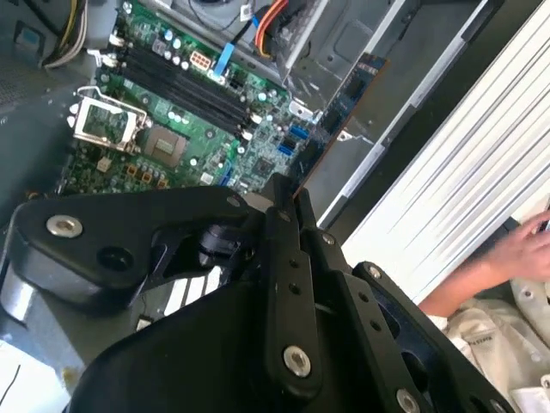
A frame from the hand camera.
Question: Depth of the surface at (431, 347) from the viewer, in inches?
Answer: approx. 3.5 inches

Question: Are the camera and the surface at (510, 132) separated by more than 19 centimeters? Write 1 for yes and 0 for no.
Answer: 1

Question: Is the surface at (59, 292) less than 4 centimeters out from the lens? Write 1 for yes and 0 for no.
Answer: 0

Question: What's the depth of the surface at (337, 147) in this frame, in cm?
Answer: approx. 35.0 centimeters

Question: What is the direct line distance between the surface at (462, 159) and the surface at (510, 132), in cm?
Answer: approx. 6.1 centimeters

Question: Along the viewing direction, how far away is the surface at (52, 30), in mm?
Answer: approx. 328 millimeters

